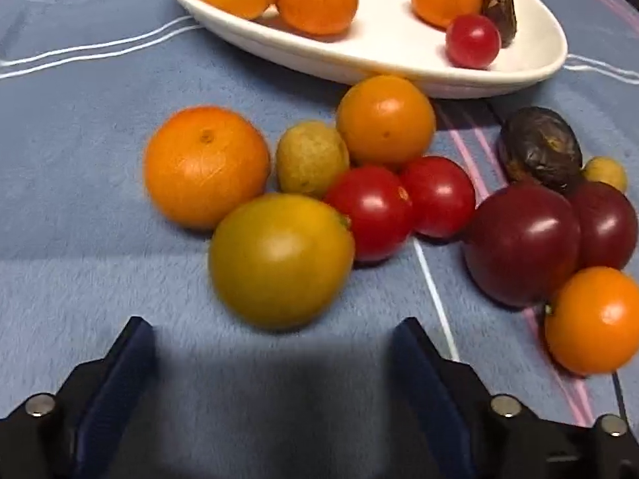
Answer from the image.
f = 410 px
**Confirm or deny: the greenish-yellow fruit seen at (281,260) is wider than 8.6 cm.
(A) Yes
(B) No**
(B) No

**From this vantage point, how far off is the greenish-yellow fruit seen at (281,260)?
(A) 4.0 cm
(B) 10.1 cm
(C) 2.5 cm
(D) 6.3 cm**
(B) 10.1 cm

